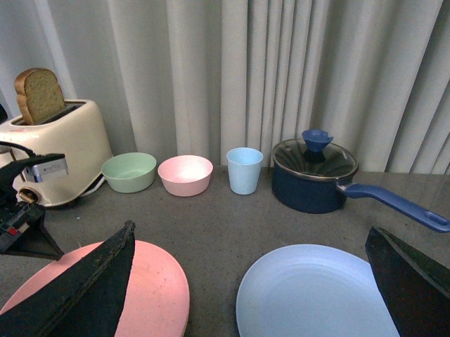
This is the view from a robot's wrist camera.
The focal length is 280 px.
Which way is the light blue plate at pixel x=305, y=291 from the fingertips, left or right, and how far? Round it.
0.10 metres right.

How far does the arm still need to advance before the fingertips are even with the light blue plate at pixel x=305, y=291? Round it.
About 0.18 metres.

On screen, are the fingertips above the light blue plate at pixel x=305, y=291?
Yes.

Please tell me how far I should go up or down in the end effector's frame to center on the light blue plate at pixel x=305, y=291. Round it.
0.27 metres down.

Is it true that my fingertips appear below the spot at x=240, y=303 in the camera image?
No.

